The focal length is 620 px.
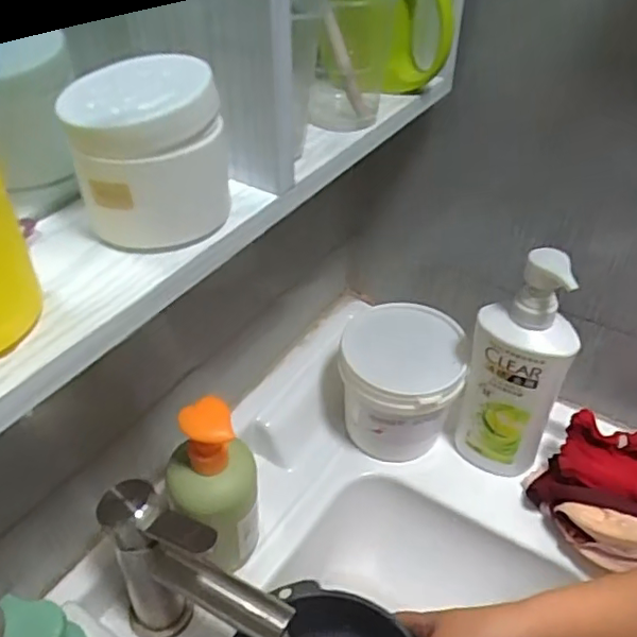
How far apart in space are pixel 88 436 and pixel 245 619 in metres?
0.190

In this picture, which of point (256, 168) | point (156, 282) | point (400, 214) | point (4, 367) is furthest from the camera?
point (400, 214)

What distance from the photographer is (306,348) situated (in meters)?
0.707

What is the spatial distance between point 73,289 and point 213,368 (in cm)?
42.2

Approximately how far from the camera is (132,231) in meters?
0.320

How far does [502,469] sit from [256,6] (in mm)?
504

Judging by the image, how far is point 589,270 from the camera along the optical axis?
0.606 metres

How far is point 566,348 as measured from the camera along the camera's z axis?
529mm

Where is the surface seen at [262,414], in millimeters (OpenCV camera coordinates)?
(-57, 98, 638)

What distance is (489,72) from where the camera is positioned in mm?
560

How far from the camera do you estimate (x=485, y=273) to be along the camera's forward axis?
66.0 centimetres

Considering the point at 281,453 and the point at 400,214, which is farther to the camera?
the point at 400,214

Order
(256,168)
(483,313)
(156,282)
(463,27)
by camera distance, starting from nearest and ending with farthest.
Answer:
(156,282)
(256,168)
(463,27)
(483,313)

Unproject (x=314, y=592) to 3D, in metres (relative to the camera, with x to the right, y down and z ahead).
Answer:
(-0.003, 0.217, 0.494)

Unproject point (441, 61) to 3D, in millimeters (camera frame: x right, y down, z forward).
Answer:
(112, -234, 567)

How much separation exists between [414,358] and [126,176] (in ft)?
1.245

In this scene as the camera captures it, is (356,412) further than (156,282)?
Yes

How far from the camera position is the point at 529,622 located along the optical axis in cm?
39.9

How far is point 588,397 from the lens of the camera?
681mm

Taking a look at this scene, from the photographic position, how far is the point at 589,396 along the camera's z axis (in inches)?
26.80

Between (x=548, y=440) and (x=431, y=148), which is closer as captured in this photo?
(x=431, y=148)

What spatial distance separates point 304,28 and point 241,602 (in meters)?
0.375

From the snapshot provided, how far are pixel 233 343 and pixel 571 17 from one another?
476 millimetres
